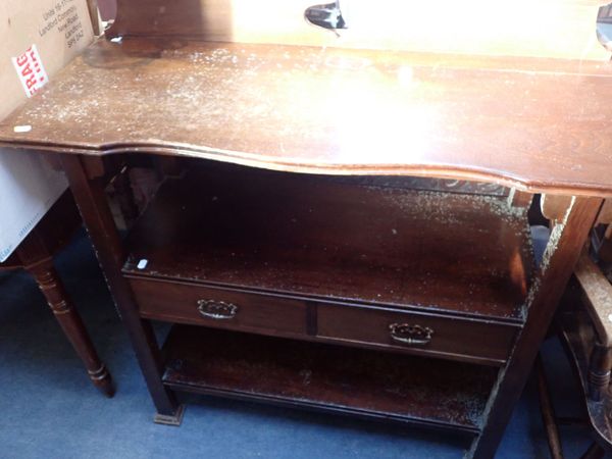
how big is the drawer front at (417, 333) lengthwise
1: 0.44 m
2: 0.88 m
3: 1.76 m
1
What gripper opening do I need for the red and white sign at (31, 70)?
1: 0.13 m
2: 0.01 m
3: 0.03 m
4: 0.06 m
4
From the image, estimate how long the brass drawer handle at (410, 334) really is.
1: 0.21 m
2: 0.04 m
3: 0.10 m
3
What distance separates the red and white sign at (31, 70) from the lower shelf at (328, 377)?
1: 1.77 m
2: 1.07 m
2
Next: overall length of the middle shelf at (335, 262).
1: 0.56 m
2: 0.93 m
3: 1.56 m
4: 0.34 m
2
